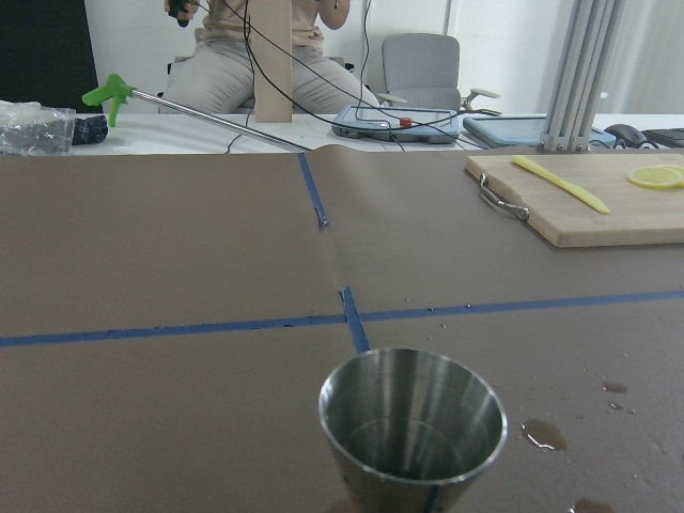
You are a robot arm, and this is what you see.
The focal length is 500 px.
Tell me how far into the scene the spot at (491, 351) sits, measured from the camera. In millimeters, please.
Around 333 millimeters.
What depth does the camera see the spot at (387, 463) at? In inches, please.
Around 6 inches.
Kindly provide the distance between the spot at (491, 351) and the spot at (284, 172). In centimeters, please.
Around 38 centimeters.
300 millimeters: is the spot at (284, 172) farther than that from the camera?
Yes.
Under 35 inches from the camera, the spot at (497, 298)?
Yes.
